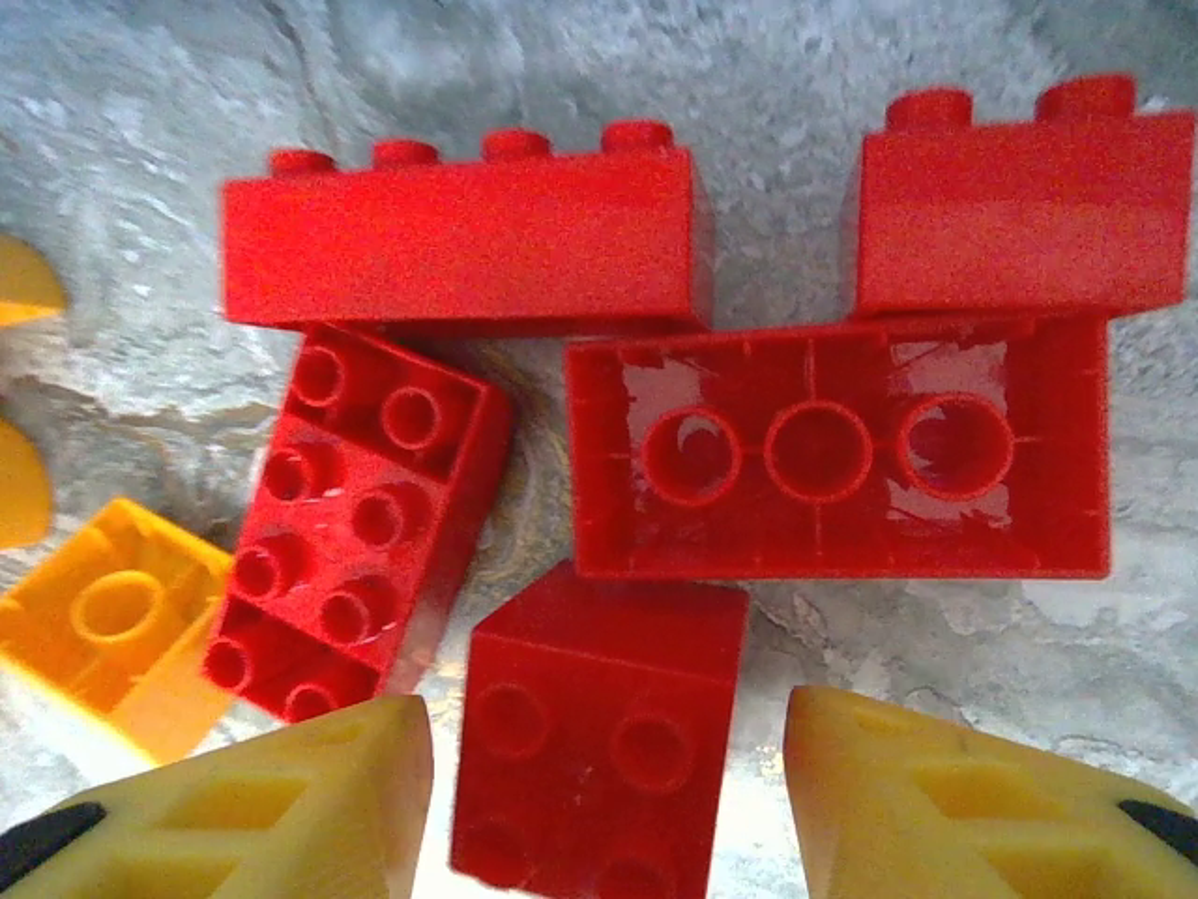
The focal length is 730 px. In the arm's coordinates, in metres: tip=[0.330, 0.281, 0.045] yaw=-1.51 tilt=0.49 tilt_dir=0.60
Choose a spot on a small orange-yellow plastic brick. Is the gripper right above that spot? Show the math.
Small orange-yellow plastic brick: pixel (105, 626)
Spot straight below the gripper: (609, 727)
Offset right in the image ≈ -0.091 m
Offset up in the image ≈ 0.007 m
Image right, in the arm's axes = (cos(yaw), sin(yaw)) = (cos(-1.51), sin(-1.51)) = (0.061, -0.998)
Image up, in the arm's axes = (-sin(yaw), cos(yaw)) = (0.998, 0.061)
Move = offset right × image right + offset up × image up = -0.091 × (0.061, -0.998) + 0.007 × (0.998, 0.061) = (0.001, 0.091) m
Target = tip + move = (0.330, 0.281) + (0.001, 0.091) = (0.331, 0.372) m
Length of the move = √(0.001² + 0.091²) = 0.091 m
Lined up (within 0.02 m)? 0.091 ≥ 0.02, so no
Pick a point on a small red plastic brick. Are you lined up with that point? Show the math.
Small red plastic brick: pixel (601, 684)
Spot straight below the gripper: (609, 727)
Offset right in the image ≈ 0.002 m
Offset up in the image ≈ 0.009 m
Image right, in the arm's axes = (cos(yaw), sin(yaw)) = (cos(-1.51), sin(-1.51)) = (0.061, -0.998)
Image up, in the arm's axes = (-sin(yaw), cos(yaw)) = (0.998, 0.061)
Move = offset right × image right + offset up × image up = 0.002 × (0.061, -0.998) + 0.009 × (0.998, 0.061) = (0.009, -0.001) m
Target = tip + move = (0.330, 0.281) + (0.009, -0.001) = (0.339, 0.280) m
Length of the move = √(0.009² + (-0.001)²) = 0.009 m
Lined up (within 0.02 m)? 0.009 < 0.02, so yes
